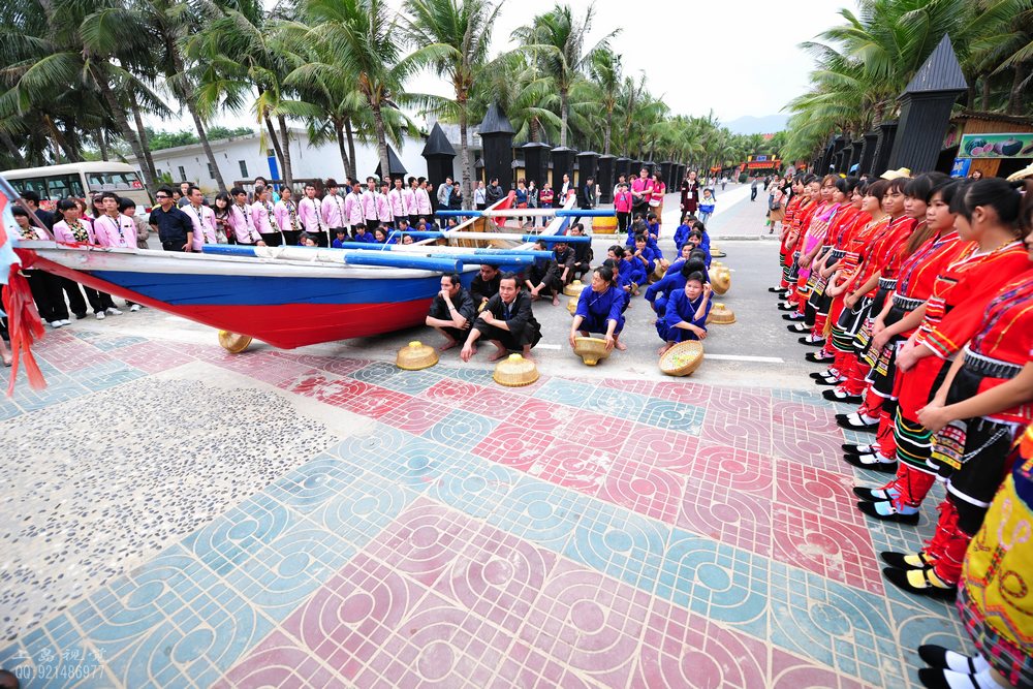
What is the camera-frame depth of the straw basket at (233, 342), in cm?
507.4
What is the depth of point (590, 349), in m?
4.441
